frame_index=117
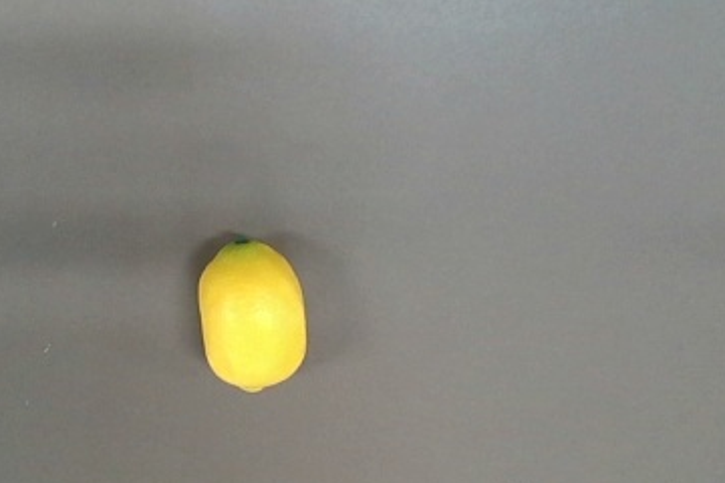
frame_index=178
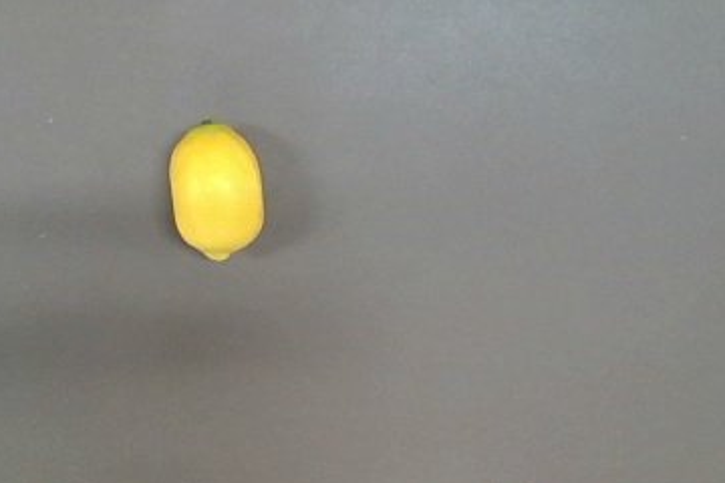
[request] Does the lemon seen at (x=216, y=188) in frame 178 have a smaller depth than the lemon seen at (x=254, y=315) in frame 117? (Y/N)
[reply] N.
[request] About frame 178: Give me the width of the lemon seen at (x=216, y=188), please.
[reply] 6.2 cm.
